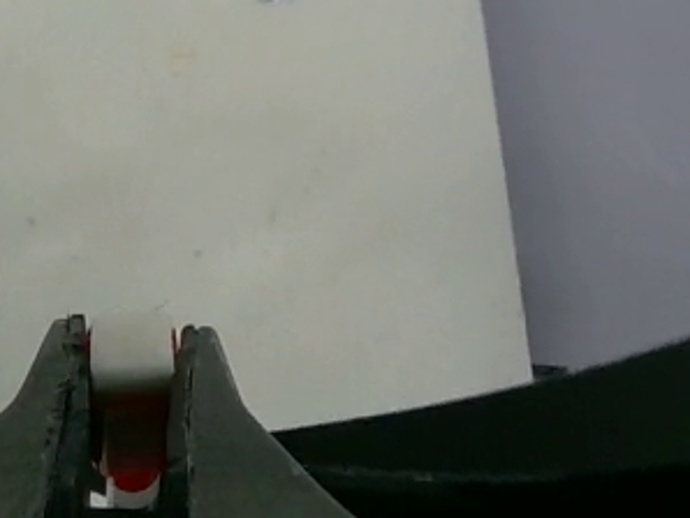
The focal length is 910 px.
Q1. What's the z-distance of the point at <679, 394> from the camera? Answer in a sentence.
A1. The depth of the point at <679, 394> is 14.3 cm.

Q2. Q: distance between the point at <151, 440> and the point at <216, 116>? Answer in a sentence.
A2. The point at <216, 116> lies at a distance from the point at <151, 440> of about 30.2 cm.

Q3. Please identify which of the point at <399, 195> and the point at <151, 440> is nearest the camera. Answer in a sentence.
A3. From the camera's viewpoint, the closer of the point at <399, 195> and the point at <151, 440> is the point at <151, 440>.

